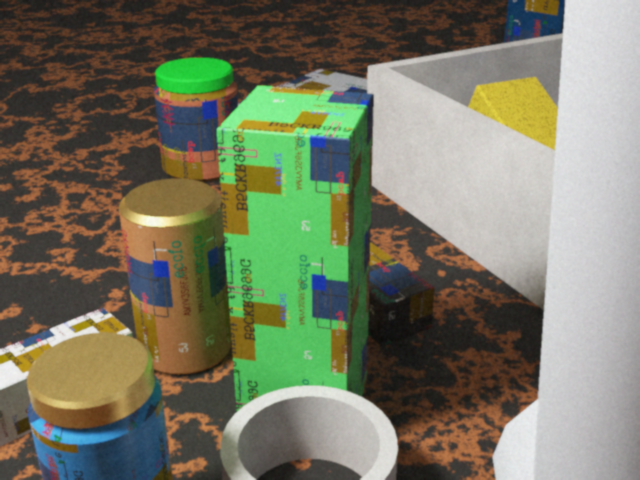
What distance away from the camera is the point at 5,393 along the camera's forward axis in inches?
19.52

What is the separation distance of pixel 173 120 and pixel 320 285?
415 mm

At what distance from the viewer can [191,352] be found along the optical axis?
55.6cm

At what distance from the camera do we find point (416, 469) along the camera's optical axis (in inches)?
19.25

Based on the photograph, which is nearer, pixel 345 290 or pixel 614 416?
pixel 614 416

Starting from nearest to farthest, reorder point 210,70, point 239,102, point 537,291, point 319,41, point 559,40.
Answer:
point 537,291
point 210,70
point 559,40
point 239,102
point 319,41

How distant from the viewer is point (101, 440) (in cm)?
36.6

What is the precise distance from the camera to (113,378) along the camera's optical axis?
14.68 inches

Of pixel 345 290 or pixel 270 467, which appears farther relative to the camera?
pixel 270 467

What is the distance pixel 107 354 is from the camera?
15.31 inches

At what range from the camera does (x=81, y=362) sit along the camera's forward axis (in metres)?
0.383

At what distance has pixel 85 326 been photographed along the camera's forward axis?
1.798 ft

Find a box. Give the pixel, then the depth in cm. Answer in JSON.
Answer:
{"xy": [298, 238], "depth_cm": 43.8}

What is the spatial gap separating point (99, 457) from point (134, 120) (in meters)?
0.691

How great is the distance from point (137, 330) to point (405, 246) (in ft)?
0.860

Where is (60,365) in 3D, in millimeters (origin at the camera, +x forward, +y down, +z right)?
(382, 58, -120)

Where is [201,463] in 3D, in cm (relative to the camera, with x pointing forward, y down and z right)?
(49.4, 13.4, -7.1)

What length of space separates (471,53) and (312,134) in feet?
1.514
